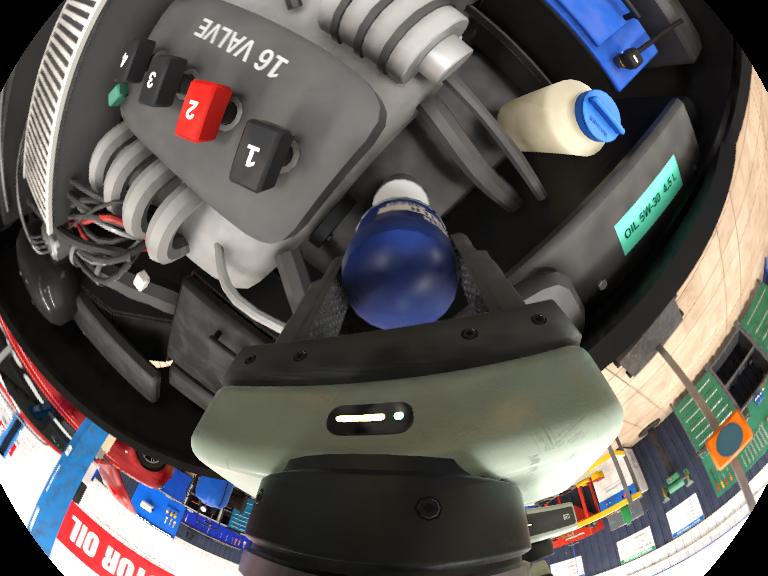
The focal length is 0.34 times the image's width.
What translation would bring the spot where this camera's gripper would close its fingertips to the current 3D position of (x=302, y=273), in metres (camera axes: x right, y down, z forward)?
(-0.119, 0.001, 0.147)

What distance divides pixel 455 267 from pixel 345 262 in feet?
0.208

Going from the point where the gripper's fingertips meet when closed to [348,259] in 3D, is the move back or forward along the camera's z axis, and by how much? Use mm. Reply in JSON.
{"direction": "back", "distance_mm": 39}

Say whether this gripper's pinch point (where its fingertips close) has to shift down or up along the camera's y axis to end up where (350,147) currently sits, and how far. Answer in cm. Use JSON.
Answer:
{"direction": "up", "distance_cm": 9.9}

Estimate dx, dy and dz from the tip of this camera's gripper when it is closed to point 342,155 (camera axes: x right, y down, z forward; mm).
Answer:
(-47, -93, 15)

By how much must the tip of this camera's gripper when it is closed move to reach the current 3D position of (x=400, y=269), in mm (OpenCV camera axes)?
(-3, 10, -44)

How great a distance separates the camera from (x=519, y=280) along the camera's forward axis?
25.4cm

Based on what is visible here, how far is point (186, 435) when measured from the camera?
1.537ft

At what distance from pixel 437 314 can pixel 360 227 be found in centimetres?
7.7

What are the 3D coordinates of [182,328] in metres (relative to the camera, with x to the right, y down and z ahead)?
(-0.362, 0.073, 0.365)

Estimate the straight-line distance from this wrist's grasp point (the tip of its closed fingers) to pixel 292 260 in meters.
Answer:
0.191

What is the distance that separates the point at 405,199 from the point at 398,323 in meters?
0.099

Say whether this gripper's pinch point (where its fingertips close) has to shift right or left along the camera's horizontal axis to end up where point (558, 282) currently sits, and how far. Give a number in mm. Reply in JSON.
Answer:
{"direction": "right", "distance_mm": 160}

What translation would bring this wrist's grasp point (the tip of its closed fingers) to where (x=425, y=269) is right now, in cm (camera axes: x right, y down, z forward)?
(1.1, 1.0, -4.5)

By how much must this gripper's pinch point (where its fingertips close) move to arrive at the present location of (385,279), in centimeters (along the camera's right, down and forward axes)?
(-1.1, 1.5, -4.1)

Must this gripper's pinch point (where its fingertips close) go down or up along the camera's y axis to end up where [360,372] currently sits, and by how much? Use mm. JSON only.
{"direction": "down", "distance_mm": 42}

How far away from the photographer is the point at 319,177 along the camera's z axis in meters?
0.209

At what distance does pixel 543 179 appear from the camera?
37.1 centimetres

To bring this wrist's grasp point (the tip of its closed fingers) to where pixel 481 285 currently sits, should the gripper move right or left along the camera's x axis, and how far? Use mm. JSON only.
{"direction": "right", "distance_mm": 30}

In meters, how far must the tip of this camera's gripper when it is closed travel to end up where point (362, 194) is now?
0.428
